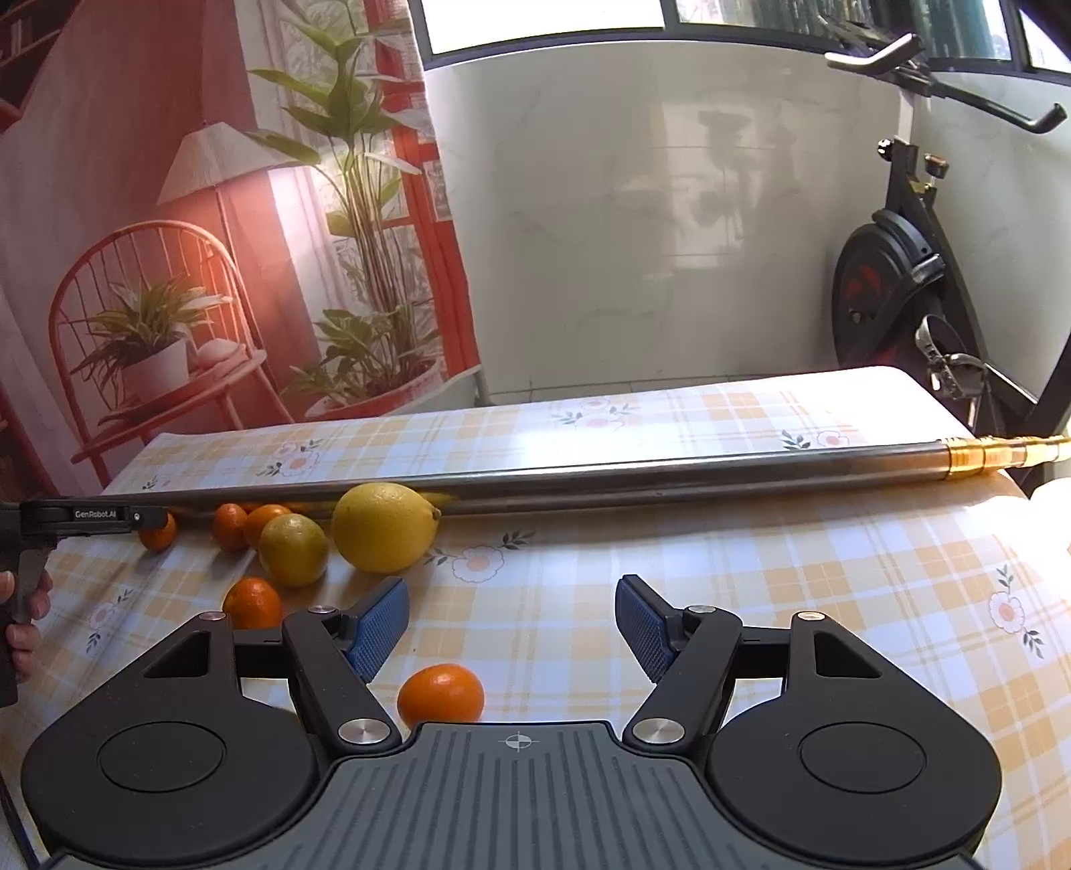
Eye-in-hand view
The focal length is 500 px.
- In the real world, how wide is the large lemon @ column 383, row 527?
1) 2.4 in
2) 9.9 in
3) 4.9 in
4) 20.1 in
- 1) 2.4 in
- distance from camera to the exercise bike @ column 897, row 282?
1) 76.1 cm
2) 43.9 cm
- 1) 76.1 cm
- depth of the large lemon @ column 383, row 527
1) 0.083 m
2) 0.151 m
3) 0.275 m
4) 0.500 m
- 3) 0.275 m
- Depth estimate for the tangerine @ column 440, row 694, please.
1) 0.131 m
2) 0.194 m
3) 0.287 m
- 2) 0.194 m
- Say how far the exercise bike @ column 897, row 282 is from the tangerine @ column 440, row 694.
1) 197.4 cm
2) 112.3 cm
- 2) 112.3 cm
